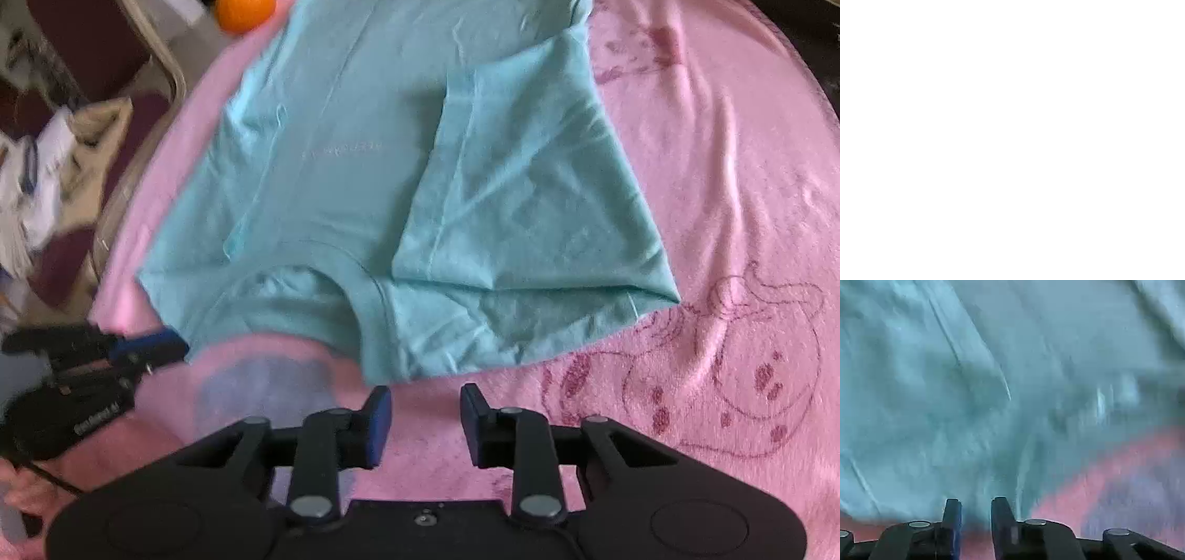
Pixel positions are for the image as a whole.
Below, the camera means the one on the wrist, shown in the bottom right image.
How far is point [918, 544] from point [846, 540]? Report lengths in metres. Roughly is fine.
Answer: 0.02m
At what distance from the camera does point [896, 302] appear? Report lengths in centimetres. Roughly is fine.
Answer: 24cm
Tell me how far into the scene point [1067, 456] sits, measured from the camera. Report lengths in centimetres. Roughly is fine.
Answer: 19cm
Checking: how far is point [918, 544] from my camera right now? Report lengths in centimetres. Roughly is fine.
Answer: 9cm
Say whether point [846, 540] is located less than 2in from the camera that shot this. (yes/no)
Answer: No
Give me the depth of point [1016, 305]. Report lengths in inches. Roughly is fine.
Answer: 9in
